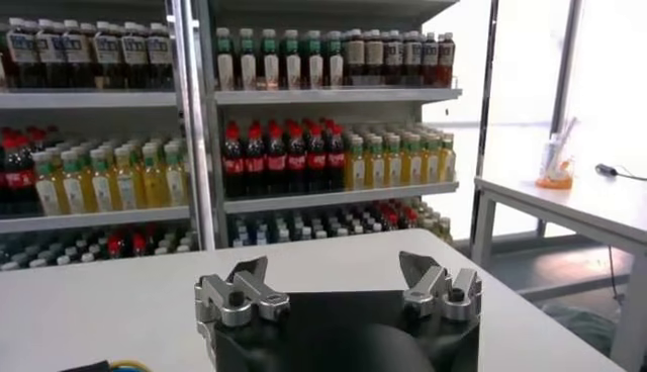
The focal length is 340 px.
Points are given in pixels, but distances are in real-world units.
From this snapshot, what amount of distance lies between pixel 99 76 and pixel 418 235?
1.030m

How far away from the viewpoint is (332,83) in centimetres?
115.7

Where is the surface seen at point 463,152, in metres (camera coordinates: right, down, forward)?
(0.759, -0.212, 1.869)

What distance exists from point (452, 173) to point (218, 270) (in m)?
1.022

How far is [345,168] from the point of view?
4.017ft

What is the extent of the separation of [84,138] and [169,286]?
102.9 centimetres

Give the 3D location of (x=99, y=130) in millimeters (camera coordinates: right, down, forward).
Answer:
(-882, -229, 1286)

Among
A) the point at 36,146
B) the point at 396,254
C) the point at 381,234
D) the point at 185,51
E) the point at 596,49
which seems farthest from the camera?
the point at 596,49

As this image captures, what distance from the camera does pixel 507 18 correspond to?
5.977 ft

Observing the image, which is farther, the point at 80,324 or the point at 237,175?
the point at 237,175

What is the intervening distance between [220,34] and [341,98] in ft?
1.417

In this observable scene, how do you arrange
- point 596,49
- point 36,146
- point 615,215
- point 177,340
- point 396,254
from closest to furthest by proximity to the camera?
point 177,340 → point 396,254 → point 615,215 → point 36,146 → point 596,49

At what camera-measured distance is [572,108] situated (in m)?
2.110

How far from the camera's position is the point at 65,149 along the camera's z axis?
1075mm

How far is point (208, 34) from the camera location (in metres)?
0.978

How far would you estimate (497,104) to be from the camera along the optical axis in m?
1.943

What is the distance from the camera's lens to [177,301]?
1.514ft

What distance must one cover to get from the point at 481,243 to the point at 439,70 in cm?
64.4

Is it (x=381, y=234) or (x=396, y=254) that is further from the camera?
(x=381, y=234)

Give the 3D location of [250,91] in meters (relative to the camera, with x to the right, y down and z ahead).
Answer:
(-0.245, -0.312, 1.060)

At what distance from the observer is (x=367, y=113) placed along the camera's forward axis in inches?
60.45

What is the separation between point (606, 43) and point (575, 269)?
1.418 m

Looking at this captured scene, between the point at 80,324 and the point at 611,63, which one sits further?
the point at 611,63
